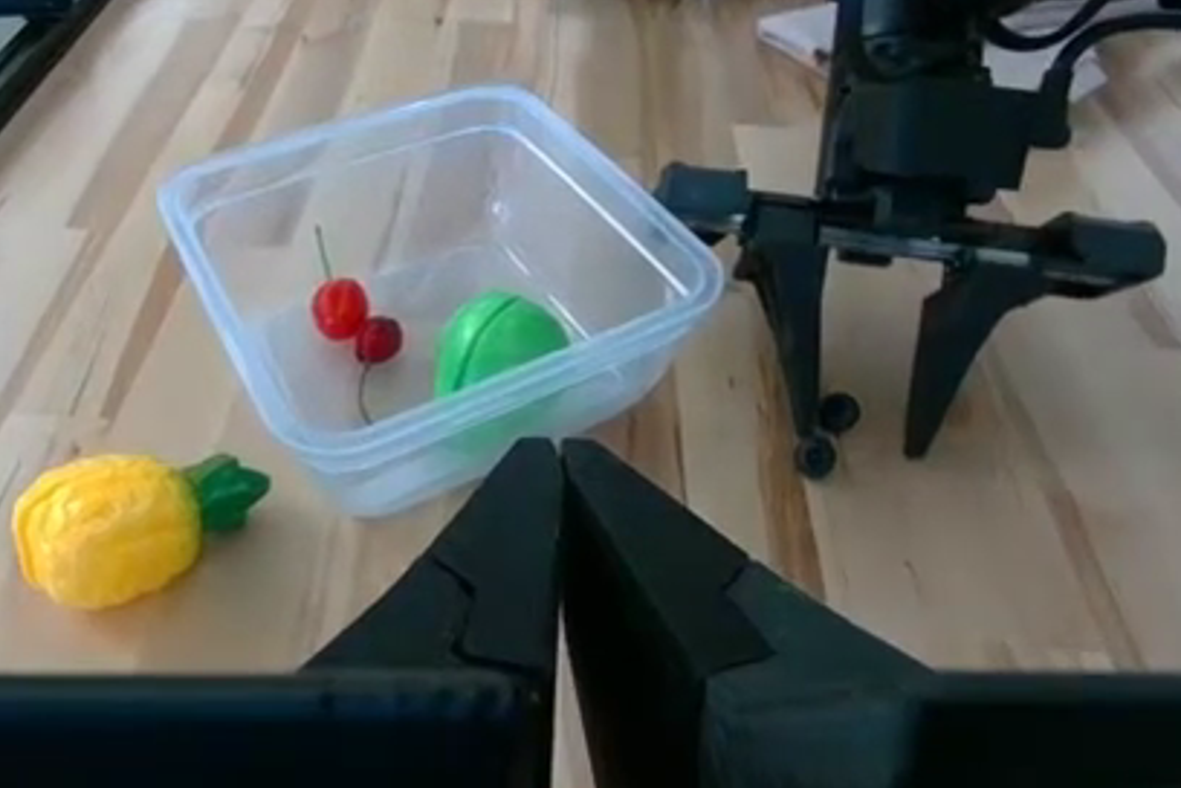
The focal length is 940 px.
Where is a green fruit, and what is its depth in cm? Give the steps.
Position in the image: (502, 340)
Edges: (435, 358), (547, 310)
Size in pixels = √((547 - 435)² + (358 - 310)²) = 122 px
Actual size ≈ 4.5 cm
Depth = focal length · actual size / size in pixels = 940 · 4.5 / 122 = 34.7 cm
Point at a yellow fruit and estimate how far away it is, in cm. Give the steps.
Position in the image: (111, 528)
Edges: (140, 456), (140, 598)
Size in pixels = 598 - 456 = 142 px
Actual size ≈ 4.5 cm
Depth = focal length · actual size / size in pixels = 940 · 4.5 / 142 = 29.8 cm
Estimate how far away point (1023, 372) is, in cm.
38.8
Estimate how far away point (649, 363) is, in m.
0.325
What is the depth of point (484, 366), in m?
0.337
